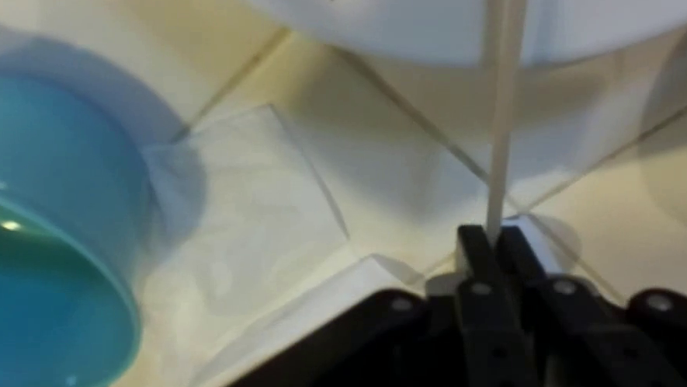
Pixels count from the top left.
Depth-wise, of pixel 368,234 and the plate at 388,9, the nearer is the plate at 388,9.
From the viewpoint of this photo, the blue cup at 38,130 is 15.6 cm away.
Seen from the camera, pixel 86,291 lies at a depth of 20.6 cm.
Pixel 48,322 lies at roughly 19.9 cm from the camera.
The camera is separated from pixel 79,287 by 20.7 cm.
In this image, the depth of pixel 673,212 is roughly 21.7 cm.
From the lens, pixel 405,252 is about 23.6 cm away.
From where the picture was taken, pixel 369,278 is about 23.5 cm away.
